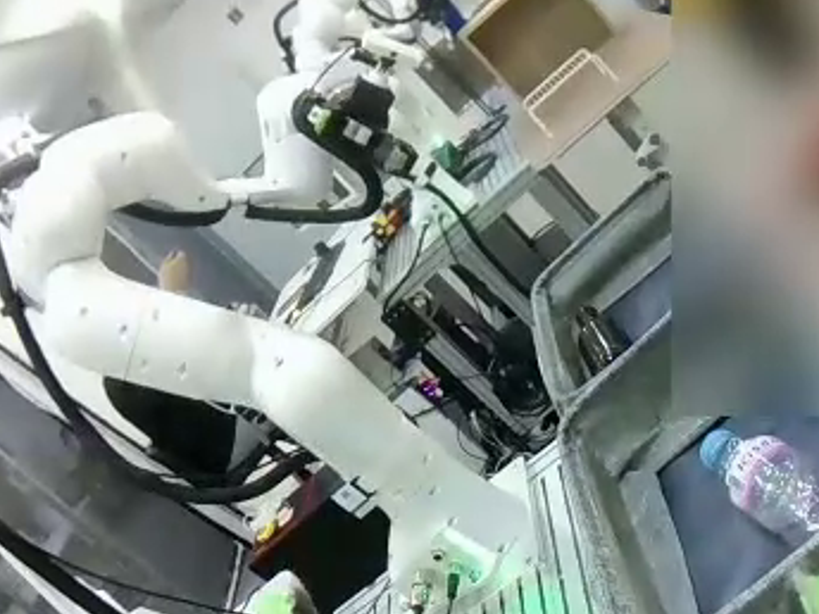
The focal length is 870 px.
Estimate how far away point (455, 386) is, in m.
2.681
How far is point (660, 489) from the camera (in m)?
0.708
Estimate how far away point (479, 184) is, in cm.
239.5
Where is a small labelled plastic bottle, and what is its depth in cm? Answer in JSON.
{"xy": [772, 481], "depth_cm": 60.7}
